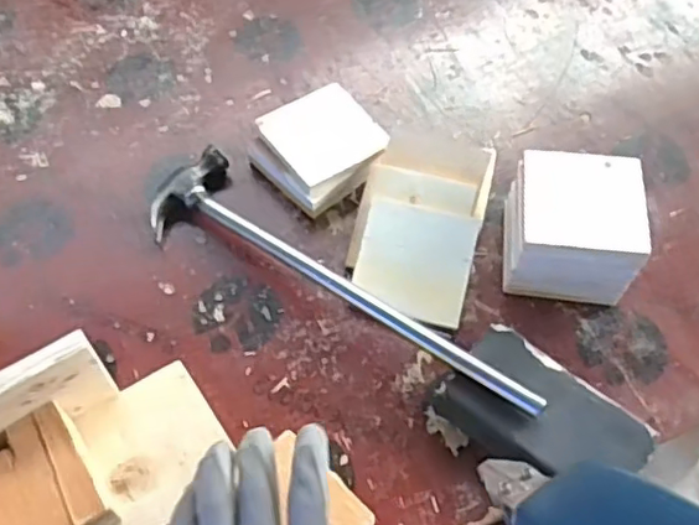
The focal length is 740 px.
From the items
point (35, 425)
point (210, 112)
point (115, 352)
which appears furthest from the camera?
point (210, 112)

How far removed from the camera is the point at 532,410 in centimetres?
49.7

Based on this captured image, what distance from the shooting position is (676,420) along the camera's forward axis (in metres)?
0.544

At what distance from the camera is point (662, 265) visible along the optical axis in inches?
24.03

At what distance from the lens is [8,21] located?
76.1 centimetres

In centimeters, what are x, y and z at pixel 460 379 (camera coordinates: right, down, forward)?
(7.8, 8.2, 52.1)

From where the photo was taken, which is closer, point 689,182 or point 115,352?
point 115,352

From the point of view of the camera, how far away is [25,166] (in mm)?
667

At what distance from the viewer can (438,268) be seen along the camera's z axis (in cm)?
58.8

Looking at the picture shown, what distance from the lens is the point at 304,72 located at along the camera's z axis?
28.57 inches

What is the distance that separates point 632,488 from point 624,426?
7.70 inches

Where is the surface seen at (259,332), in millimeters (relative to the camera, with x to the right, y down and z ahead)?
(-70, 55, 579)

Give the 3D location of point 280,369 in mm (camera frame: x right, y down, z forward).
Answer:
(-52, 81, 562)

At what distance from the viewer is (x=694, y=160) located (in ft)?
2.179

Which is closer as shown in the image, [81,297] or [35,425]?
[35,425]

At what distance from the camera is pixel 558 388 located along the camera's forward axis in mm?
517

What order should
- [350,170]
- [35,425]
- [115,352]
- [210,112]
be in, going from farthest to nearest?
1. [210,112]
2. [350,170]
3. [115,352]
4. [35,425]

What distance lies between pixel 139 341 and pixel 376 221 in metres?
0.208

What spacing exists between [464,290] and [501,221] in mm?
86

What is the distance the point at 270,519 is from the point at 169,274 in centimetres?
26.0

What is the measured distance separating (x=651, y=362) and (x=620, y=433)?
0.093 m

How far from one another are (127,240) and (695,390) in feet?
1.530

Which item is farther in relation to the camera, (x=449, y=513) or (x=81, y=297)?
(x=81, y=297)
